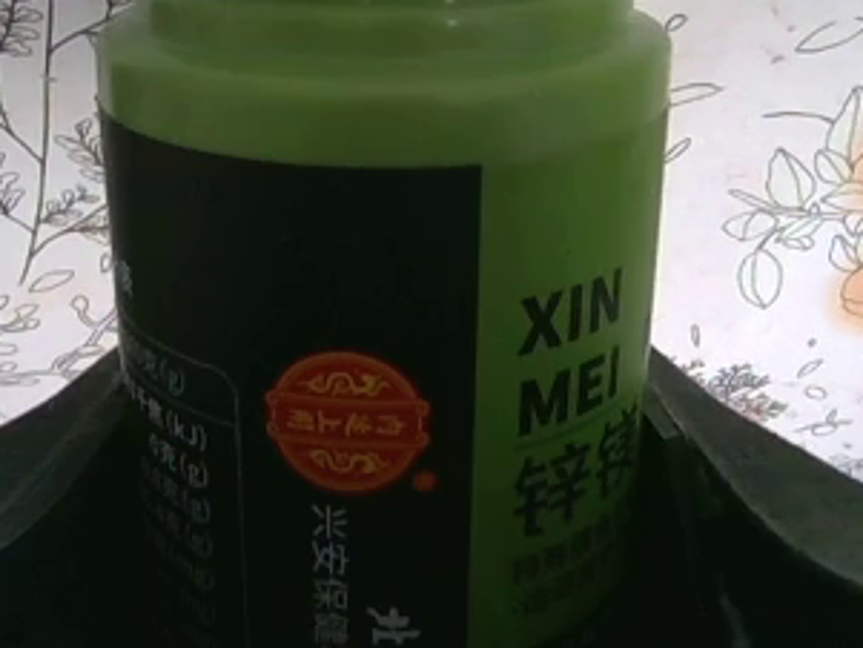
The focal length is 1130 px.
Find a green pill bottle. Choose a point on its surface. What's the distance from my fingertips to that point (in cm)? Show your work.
Where the fingertips would meet: at (389, 327), depth ≈ 14.9 cm
Green pill bottle: at (382, 70), depth ≈ 7.8 cm
Ahead = object depth - fingertip depth = 7.8 - 14.9 = -7.1 cm
Right of the fingertips ≈ 0.0 cm
Down from the fingertips ≈ -2.7 cm
Distance = √(ahead² + right² + down²) = √((-7.1)² + 0.0² + (-2.7)²) = 7.6 cm
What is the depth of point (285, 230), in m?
0.081
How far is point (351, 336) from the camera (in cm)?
8.3
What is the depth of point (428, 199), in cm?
7.9
